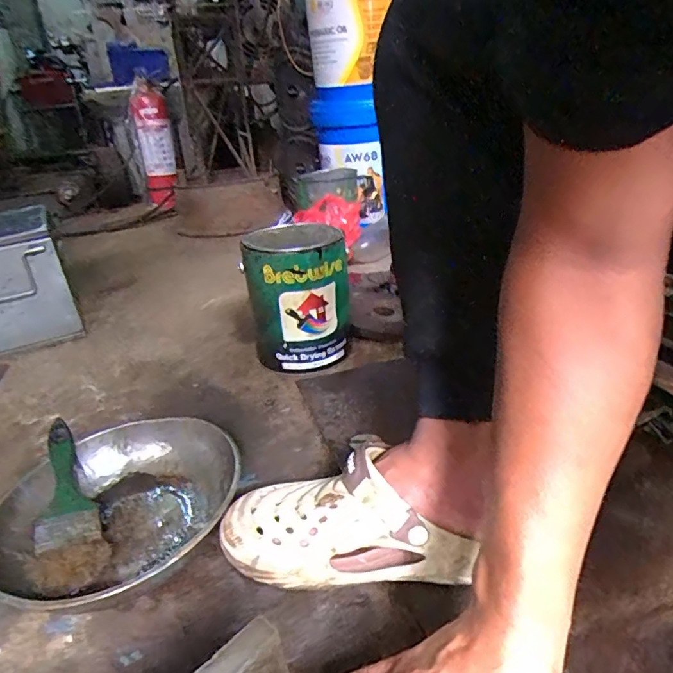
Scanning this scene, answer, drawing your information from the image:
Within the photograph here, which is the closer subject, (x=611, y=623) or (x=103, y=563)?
(x=611, y=623)

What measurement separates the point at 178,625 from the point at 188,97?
1.770 meters

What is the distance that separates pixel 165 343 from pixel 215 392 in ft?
0.870

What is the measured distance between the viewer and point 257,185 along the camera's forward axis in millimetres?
1849

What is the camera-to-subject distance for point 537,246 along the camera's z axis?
26.4 centimetres

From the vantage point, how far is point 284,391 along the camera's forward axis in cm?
79.7

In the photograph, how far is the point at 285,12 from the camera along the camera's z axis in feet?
4.986

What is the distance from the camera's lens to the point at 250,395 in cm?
79.4

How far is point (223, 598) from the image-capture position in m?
0.459

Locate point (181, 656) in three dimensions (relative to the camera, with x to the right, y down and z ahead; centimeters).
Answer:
(-12.8, 26.4, 41.4)

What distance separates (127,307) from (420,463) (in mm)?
1043

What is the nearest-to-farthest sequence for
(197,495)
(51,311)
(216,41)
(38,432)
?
1. (197,495)
2. (38,432)
3. (51,311)
4. (216,41)

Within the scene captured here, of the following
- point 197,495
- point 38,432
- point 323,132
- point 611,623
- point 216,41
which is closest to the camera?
point 611,623

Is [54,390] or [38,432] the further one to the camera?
[54,390]

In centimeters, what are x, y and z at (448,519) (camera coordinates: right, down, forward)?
(9.3, 15.2, 41.7)

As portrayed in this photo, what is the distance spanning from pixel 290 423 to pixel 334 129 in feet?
3.489

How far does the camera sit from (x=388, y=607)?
0.428m

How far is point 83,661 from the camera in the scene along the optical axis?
418 mm

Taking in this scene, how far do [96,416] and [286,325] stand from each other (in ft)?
1.069

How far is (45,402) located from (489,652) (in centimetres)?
82.4

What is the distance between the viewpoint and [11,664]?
1.395ft

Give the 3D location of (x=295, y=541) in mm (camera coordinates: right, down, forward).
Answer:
(-33, 168, 413)

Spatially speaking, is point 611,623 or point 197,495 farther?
point 197,495
